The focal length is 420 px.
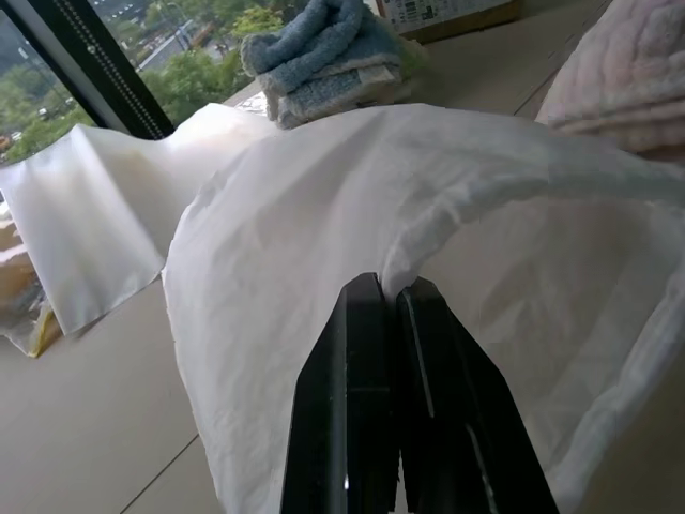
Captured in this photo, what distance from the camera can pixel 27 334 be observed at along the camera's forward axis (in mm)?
302

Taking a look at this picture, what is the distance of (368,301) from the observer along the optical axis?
0.08 metres

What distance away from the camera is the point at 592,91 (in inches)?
8.19

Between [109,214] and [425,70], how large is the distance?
30.9cm

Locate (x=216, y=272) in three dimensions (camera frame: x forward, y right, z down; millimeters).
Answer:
(175, -53, 5)

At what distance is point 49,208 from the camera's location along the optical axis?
329 mm

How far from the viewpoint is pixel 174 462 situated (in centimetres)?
17.9

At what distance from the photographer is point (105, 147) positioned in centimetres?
36.4

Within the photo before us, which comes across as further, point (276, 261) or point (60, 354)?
point (60, 354)

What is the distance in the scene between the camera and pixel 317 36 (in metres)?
0.34

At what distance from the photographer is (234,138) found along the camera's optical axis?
39.1 centimetres

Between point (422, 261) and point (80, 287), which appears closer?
point (422, 261)

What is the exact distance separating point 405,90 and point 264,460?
1.104 ft

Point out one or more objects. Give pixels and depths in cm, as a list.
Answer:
- fabric (385,290): 8.1 cm

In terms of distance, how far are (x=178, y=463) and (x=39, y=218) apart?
0.25 metres

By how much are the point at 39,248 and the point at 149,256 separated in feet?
0.28

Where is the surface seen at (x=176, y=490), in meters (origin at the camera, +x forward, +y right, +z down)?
(0.169, -0.068, 0.093)

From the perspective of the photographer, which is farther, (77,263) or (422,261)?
(77,263)
